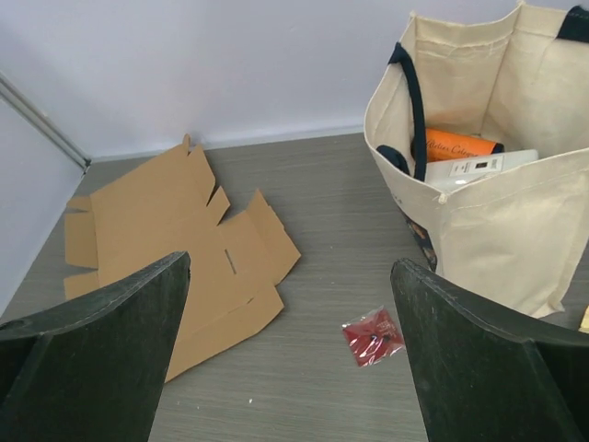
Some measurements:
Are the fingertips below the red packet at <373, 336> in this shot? no
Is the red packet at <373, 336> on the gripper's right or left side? right
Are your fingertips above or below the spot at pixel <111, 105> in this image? below
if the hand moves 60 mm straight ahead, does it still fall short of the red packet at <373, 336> yes
